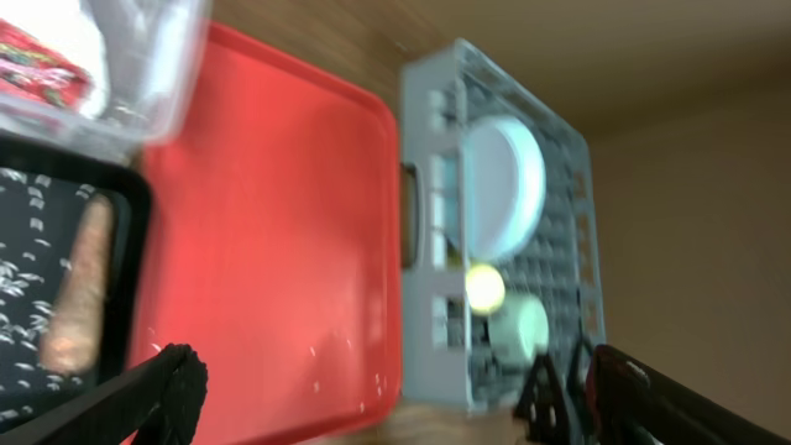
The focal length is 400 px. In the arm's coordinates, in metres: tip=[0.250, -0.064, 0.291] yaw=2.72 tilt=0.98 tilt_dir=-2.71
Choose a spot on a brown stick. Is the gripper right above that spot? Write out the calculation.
Brown stick: at (72, 338)
Going straight down, the gripper lands at: (126, 327)
Error right in the image: about -0.030 m
Error up in the image: about -0.007 m
Image right, in the arm's axes = (cos(yaw), sin(yaw)) = (cos(2.72), sin(2.72)) = (-0.912, 0.409)
Image up, in the arm's axes = (-sin(yaw), cos(yaw)) = (-0.409, -0.912)
Move = error right * image right + error up * image up = -0.030 * (-0.912, 0.409) + (-0.007) * (-0.409, -0.912) = (0.030, -0.006) m
Goal = tip + move = (0.250, -0.064) + (0.030, -0.006) = (0.280, -0.070) m
Length of the move = sqrt(0.030^2 + (-0.006)^2) = 0.031 m
Lined up (within 0.02 m)? 0.031 >= 0.02, so no
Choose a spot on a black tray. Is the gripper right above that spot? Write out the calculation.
Black tray: at (31, 158)
Going straight down, the gripper lands at: (126, 327)
Error right in the image: about -0.067 m
Error up in the image: about 0.113 m
Image right, in the arm's axes = (cos(yaw), sin(yaw)) = (cos(2.72), sin(2.72)) = (-0.912, 0.409)
Image up, in the arm's axes = (-sin(yaw), cos(yaw)) = (-0.409, -0.912)
Move = error right * image right + error up * image up = -0.067 * (-0.912, 0.409) + 0.113 * (-0.409, -0.912) = (0.015, -0.130) m
Goal = tip + move = (0.250, -0.064) + (0.015, -0.130) = (0.265, -0.194) m
Length of the move = sqrt(0.015^2 + (-0.130)^2) = 0.131 m
Lined up (within 0.02 m)? 0.131 >= 0.02, so no
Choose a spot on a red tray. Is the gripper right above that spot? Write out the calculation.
Red tray: at (270, 289)
Going straight down, the gripper lands at: (126, 327)
Error right in the image: about 0.126 m
Error up in the image: about 0.034 m
Image right, in the arm's axes = (cos(yaw), sin(yaw)) = (cos(2.72), sin(2.72)) = (-0.912, 0.409)
Image up, in the arm's axes = (-sin(yaw), cos(yaw)) = (-0.409, -0.912)
Move = error right * image right + error up * image up = 0.126 * (-0.912, 0.409) + 0.034 * (-0.409, -0.912) = (-0.129, 0.021) m
Goal = tip + move = (0.250, -0.064) + (-0.129, 0.021) = (0.121, -0.043) m
Length of the move = sqrt((-0.129)^2 + 0.021^2) = 0.131 m
Lined up (within 0.02 m)? 0.131 >= 0.02, so no
